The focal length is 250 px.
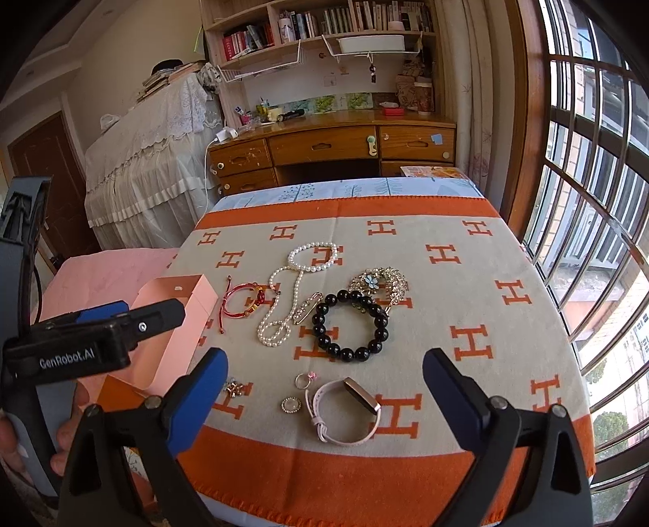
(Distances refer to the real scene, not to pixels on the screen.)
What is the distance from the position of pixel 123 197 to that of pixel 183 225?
0.562m

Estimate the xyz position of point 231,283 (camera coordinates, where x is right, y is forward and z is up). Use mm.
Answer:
(-145, 366, -7)

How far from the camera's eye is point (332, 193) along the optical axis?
0.530 metres

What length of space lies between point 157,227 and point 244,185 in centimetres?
71.1

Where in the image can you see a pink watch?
(360, 395)

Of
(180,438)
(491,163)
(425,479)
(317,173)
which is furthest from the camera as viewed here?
(317,173)

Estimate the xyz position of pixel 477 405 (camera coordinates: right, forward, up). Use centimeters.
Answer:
(5.3, 6.6, -4.4)

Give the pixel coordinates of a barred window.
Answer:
[587, 203]

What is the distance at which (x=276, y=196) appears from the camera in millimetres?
574

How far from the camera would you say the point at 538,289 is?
25.8cm

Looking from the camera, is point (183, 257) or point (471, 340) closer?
point (471, 340)

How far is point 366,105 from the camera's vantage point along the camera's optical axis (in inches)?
47.88

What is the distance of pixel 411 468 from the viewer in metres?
0.160

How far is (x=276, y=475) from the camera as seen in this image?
171mm

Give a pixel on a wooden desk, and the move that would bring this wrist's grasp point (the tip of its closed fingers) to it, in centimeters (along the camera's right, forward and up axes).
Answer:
(325, 145), offset (-0.3, 84.7, 62.3)

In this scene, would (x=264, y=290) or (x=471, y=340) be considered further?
(x=264, y=290)

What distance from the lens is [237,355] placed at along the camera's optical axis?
0.897 ft

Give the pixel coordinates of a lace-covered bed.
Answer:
[153,162]

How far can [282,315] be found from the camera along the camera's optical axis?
0.307m

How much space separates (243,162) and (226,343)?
3.506 feet

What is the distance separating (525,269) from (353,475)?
1.172ft
